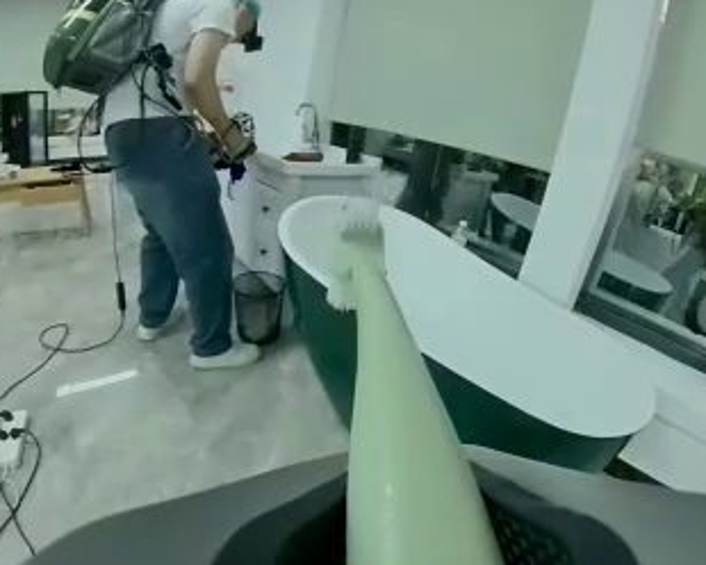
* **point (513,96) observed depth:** 46.3 inches.
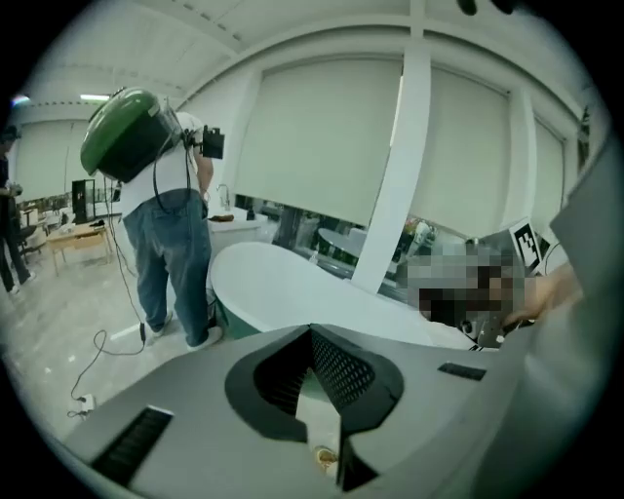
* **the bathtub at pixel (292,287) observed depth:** 42.8 inches.
